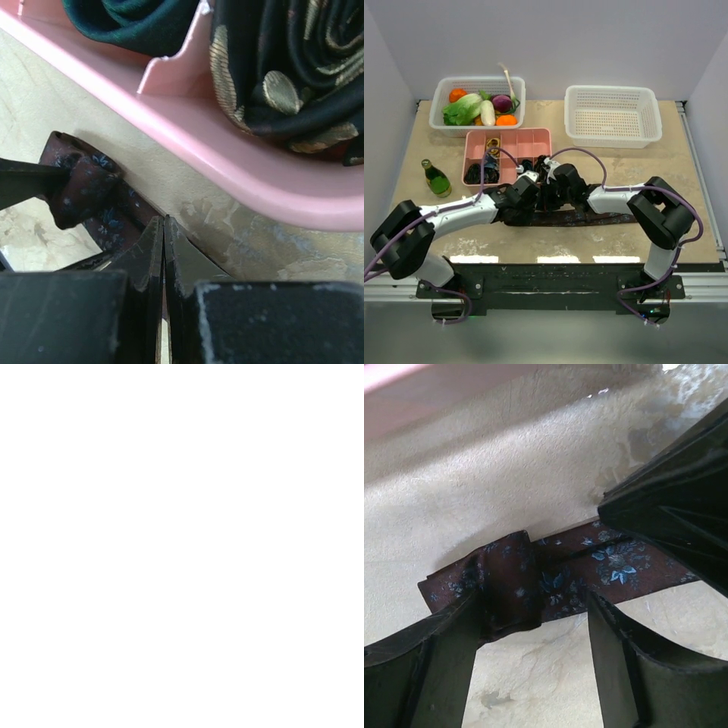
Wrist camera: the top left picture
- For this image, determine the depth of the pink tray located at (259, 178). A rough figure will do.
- I'd estimate 6 cm.
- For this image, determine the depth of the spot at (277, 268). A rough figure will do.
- I'd estimate 14 cm.
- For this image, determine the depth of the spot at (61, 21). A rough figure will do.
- I'd estimate 11 cm.
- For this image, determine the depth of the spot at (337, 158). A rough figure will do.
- I'd estimate 8 cm.
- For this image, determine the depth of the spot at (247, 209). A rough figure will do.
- I'd estimate 15 cm.
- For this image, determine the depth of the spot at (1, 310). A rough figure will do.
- I'd estimate 3 cm.
